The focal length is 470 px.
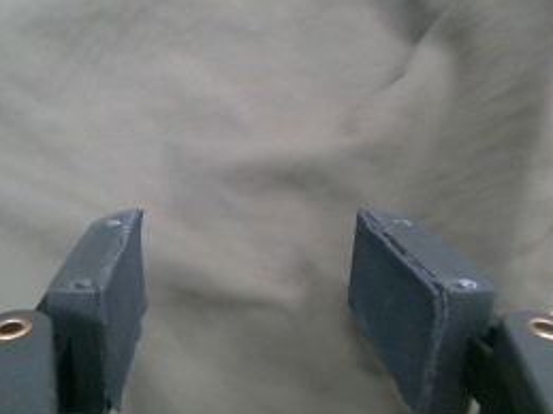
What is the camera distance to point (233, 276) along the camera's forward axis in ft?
0.344

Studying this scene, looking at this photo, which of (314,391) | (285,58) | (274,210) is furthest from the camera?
(285,58)

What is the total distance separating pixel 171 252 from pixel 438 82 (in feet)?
0.286

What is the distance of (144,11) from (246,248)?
0.363 ft

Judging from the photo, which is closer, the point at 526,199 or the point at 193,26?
the point at 526,199

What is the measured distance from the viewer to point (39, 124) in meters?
0.149

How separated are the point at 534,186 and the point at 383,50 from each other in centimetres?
6.3

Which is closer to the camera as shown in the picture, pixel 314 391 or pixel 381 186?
pixel 314 391

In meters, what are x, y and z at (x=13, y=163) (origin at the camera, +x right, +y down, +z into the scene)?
(-0.082, -0.014, 0.136)

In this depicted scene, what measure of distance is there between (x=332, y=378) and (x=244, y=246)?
0.035 metres

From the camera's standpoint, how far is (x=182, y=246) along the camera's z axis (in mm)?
110

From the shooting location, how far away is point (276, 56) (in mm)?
154

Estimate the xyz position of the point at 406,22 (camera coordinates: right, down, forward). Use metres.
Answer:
(0.041, -0.059, 0.157)

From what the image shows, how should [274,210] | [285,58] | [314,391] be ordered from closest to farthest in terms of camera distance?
[314,391]
[274,210]
[285,58]

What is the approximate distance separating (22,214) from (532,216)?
0.129 metres

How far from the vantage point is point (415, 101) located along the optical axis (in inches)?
5.20

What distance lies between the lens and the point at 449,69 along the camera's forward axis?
139 millimetres

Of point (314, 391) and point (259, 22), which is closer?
point (314, 391)

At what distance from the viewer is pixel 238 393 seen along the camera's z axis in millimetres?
95

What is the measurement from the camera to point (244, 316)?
101mm

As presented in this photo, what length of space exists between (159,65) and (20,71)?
0.052 m

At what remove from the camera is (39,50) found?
163 millimetres

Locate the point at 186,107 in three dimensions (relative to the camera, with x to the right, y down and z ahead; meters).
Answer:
(-0.028, -0.031, 0.143)
